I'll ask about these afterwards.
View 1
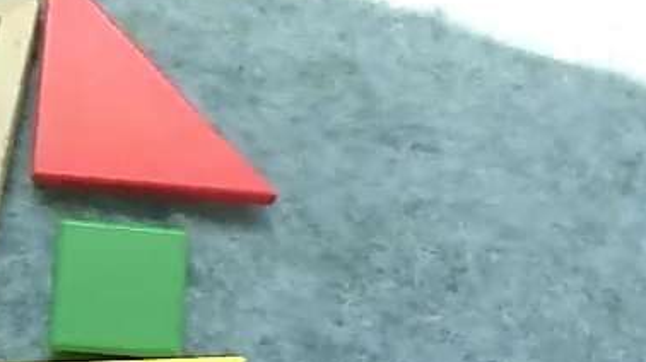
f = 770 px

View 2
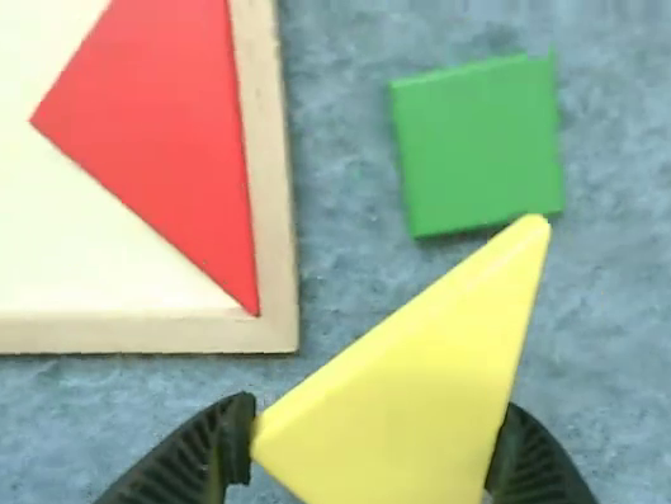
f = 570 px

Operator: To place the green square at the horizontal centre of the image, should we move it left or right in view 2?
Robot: Left
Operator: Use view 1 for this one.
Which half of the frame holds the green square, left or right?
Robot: Left
